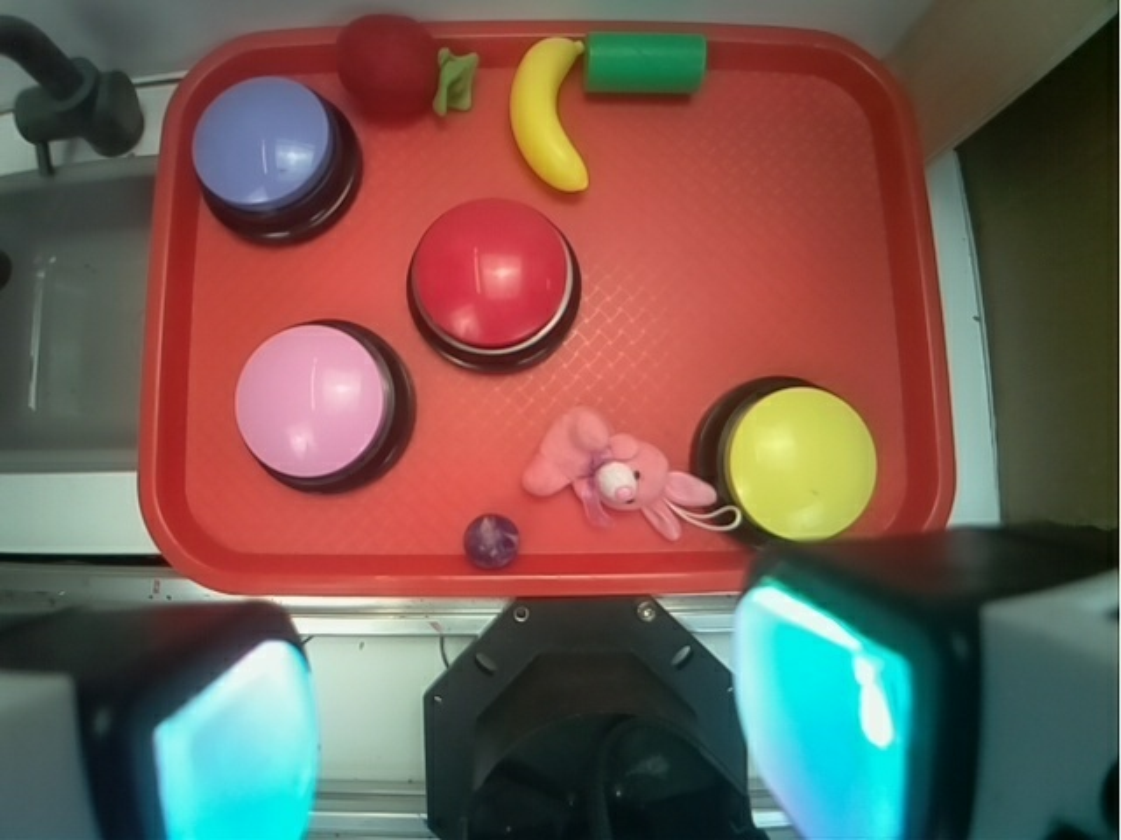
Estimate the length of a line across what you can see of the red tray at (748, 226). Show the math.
Actual size ≈ 40.8 cm
Edges: (148, 309), (939, 309)
Apparent size = 939 - 148 = 791 px
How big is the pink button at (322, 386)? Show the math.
Actual size ≈ 6.8 cm
Edges: (263, 460), (358, 342)
Apparent size = sqrt((358 - 263)^2 + (460 - 342)^2) = 151 px
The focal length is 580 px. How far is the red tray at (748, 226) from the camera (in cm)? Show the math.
Distance from the camera = focal length * actual size / apparent size = 580 * 40.8 / 791 = 29.9 cm
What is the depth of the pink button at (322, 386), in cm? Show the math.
Distance from the camera = focal length * actual size / apparent size = 580 * 6.8 / 151 = 26.1 cm
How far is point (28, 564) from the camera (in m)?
0.28
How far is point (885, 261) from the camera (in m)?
0.30
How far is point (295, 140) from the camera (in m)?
0.28
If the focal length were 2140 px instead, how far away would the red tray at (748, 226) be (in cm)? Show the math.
Distance from the camera = focal length * actual size / apparent size = 2140 * 40.8 / 791 = 110.4 cm
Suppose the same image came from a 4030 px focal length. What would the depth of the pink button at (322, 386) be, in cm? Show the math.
Distance from the camera = focal length * actual size / apparent size = 4030 * 6.8 / 151 = 181.5 cm
